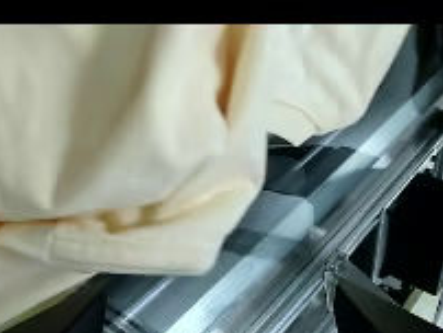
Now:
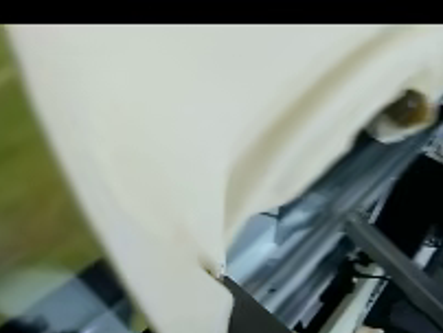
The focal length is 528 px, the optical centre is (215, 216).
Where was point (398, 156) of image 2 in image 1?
[389, 185]
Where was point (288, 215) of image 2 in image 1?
[212, 288]
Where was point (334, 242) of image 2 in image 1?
[312, 291]
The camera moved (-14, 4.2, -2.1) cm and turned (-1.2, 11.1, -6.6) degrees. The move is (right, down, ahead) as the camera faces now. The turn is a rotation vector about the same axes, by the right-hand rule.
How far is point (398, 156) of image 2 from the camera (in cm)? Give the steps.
Match in image 1: (389, 185)
Lens distortion: small
With the camera's turn undone = (389, 185) rotated by (1.2, -11.1, 6.6) degrees = (284, 189)
Parallax in x = 284 - 398 = -114 px
Pixels from centre = 284 - 215 = 69 px
Depth = (focal length * move right - pixels from centre * move ahead) / parallax = (528 * (-14) - 69 * (-2.1)) / (-114) = (-7392 - (-144.9)) / (-114) = -7247.1 / (-114) = 63.6 cm
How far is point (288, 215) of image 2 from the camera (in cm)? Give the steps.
Match in image 1: (212, 288)
Lens distortion: small
With the camera's turn undone = (212, 288) rotated by (1.2, -11.1, 6.6) degrees = (101, 271)
Parallax in x = 101 - 288 = -187 px
Pixels from centre = 101 - 215 = -114 px
Depth = (focal length * move right - pixels from centre * move ahead) / parallax = (528 * (-14) - (-114) * (-2.1)) / (-187) = (-7392 - 239.4) / (-187) = -7631.4 / (-187) = 40.8 cm
